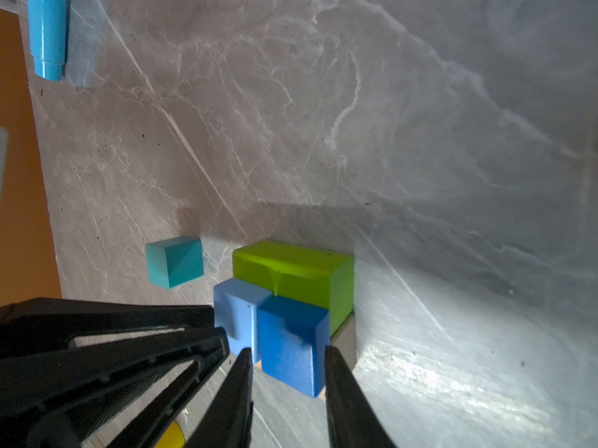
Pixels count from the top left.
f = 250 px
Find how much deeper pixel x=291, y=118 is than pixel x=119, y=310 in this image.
29 millimeters
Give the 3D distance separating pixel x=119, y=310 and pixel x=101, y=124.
257 millimeters
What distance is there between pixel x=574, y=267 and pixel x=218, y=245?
187 millimeters
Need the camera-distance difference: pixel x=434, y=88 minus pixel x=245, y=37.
-47 millimeters
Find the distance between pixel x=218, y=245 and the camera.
192 millimeters
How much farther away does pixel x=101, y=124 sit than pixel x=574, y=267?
183 millimeters
